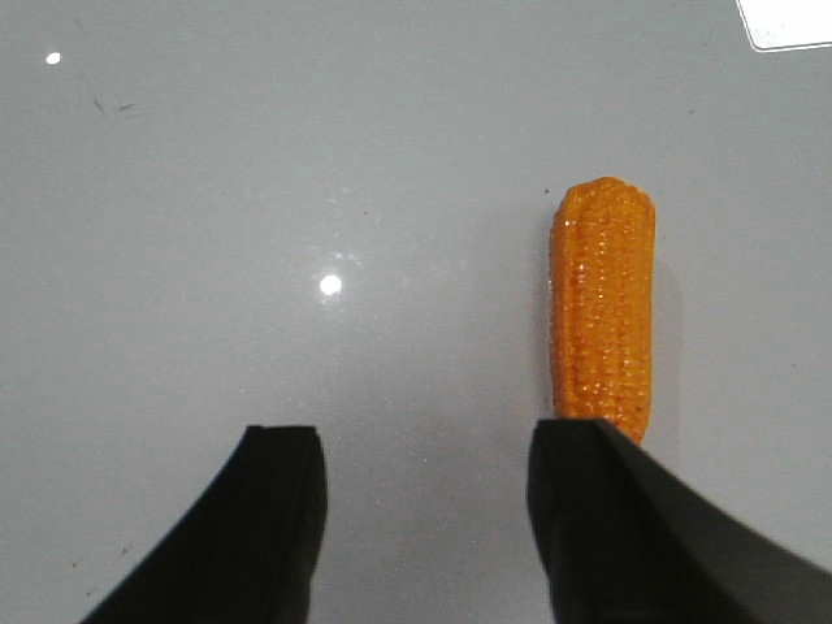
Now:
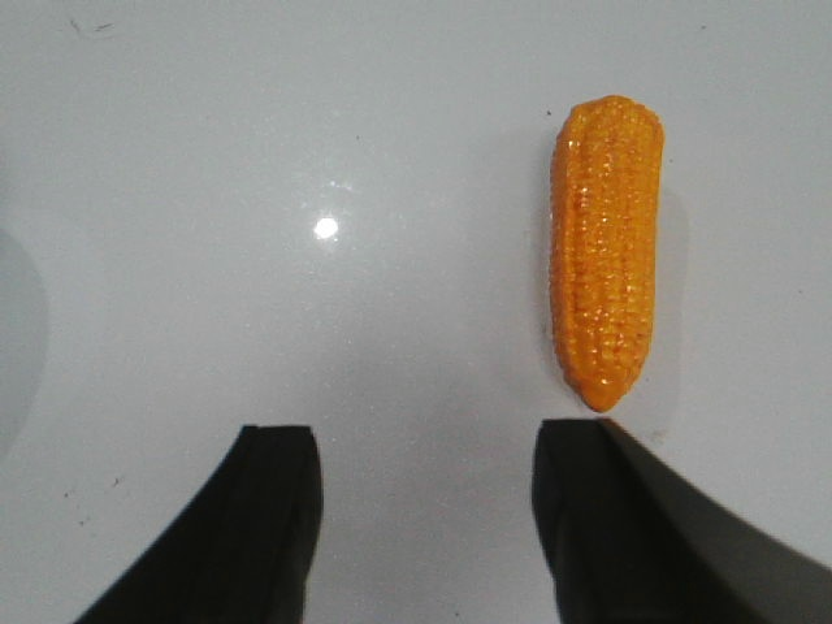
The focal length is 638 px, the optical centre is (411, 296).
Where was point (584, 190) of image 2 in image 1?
[581, 267]
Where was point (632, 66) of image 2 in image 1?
[624, 148]
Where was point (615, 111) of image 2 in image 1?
[608, 192]
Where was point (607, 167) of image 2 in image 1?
[602, 245]
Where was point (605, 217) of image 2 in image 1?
[601, 294]
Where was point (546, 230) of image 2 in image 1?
[546, 303]
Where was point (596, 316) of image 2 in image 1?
[595, 390]
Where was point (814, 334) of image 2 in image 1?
[808, 407]
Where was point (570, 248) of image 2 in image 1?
[568, 323]
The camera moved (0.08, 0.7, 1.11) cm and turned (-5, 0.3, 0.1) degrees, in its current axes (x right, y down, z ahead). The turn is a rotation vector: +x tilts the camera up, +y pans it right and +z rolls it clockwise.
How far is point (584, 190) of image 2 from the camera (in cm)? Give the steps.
Match in image 1: (581, 267)
Lens distortion: small
Without the rotation = (581, 267) rotated by (5, -0.3, -0.1) degrees = (579, 211)
Parallax in y = 211 - 190 = 21 px
Pixels from centre = 211 - 296 = -85 px
Depth = (focal length · move down - pixels from centre · move ahead) / parallax = (638 · 0.7 - (-85) · 1.11) / 21 = (446.6 - (-94.35)) / 21 = 540.95 / 21 = 25.8 cm
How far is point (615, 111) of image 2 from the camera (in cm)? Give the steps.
Match in image 1: (608, 192)
Lens distortion: small
Without the rotation = (608, 192) rotated by (5, -0.3, -0.1) degrees = (608, 134)
Parallax in y = 134 - 111 = 23 px
Pixels from centre = 134 - 296 = -162 px
Depth = (focal length · move down - pixels from centre · move ahead) / parallax = (638 · 0.7 - (-162) · 1.11) / 23 = (446.6 - (-179.82)) / 23 = 626.42 / 23 = 27.2 cm
